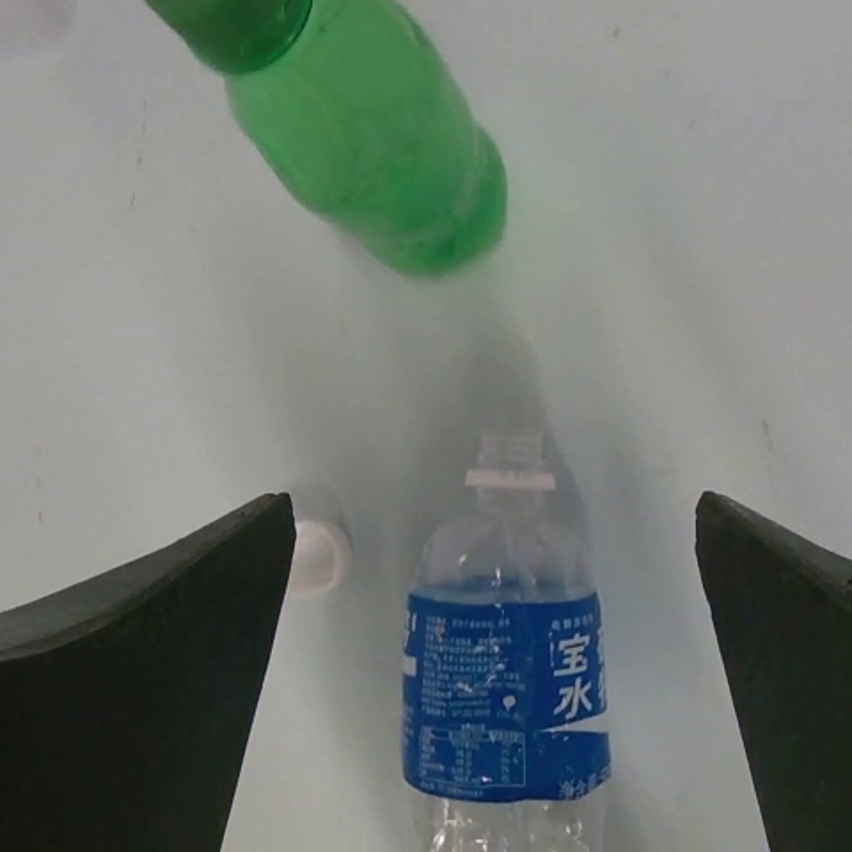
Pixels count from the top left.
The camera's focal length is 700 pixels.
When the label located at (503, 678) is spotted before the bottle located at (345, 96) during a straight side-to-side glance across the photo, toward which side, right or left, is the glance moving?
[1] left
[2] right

1

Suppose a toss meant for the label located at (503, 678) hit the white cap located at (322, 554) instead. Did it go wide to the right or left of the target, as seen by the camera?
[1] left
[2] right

1

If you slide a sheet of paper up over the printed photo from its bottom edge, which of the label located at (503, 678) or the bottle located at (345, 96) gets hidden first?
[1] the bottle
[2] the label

2

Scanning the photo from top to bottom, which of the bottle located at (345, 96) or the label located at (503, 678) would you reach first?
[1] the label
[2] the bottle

2

